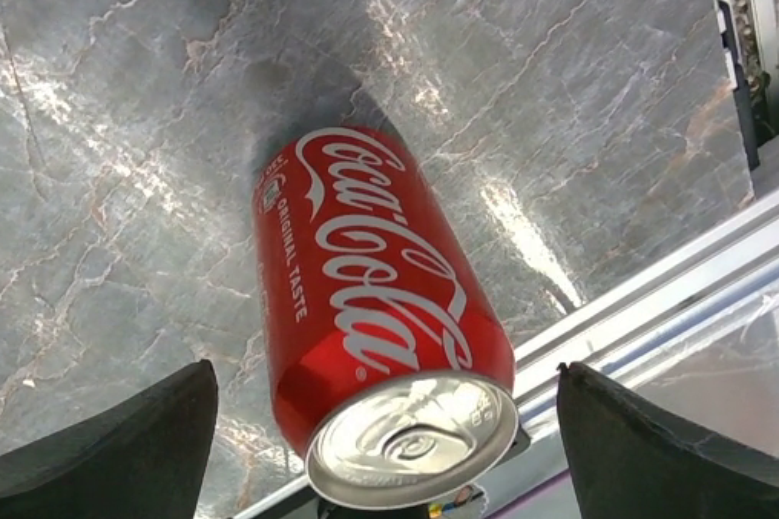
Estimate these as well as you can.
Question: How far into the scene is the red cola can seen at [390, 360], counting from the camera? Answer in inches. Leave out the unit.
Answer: 5.2

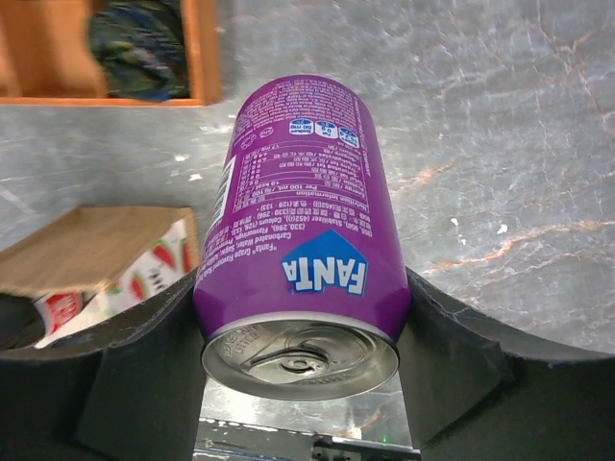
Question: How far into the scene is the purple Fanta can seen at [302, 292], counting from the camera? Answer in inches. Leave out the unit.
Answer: 3.5

